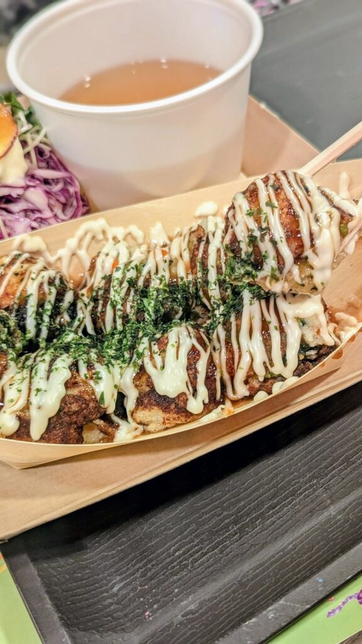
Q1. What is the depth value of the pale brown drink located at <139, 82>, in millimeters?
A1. approx. 249 mm

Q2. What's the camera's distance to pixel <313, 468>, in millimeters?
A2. approx. 196 mm

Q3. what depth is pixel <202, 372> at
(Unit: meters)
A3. approx. 0.187 m

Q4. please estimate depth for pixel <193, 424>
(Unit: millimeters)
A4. approx. 186 mm

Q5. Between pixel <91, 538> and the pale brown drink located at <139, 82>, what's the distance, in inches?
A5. approx. 6.6 in

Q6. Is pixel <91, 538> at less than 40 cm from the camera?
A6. yes

